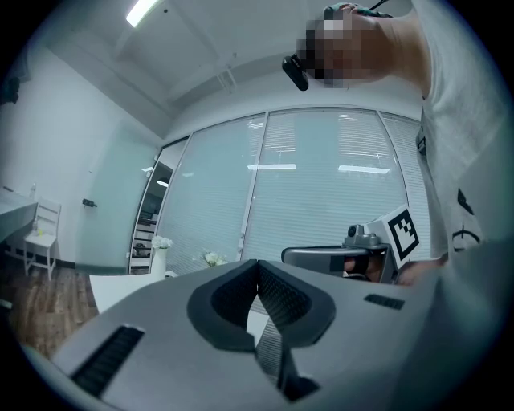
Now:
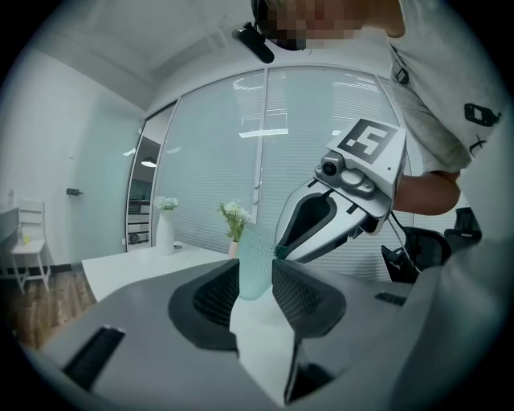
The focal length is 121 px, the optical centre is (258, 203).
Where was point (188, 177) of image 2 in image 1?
[189, 213]
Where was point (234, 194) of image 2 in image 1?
[224, 239]
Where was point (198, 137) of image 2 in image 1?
[203, 177]
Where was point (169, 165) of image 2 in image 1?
[176, 197]
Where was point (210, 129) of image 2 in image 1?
[213, 171]
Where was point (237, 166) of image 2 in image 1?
[230, 213]
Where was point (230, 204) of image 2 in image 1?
[212, 254]
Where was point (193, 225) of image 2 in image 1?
[187, 258]
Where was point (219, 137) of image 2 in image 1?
[219, 181]
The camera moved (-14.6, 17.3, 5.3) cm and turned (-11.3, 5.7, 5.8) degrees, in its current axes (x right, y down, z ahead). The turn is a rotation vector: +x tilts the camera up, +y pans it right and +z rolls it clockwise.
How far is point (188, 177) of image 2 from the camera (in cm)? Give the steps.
Match in image 1: (189, 213)
Lens distortion: too large to triangulate
Estimated depth ≈ 87.4 cm
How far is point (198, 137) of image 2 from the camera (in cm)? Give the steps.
Match in image 1: (203, 177)
Lens distortion: too large to triangulate
Estimated depth ≈ 88.9 cm
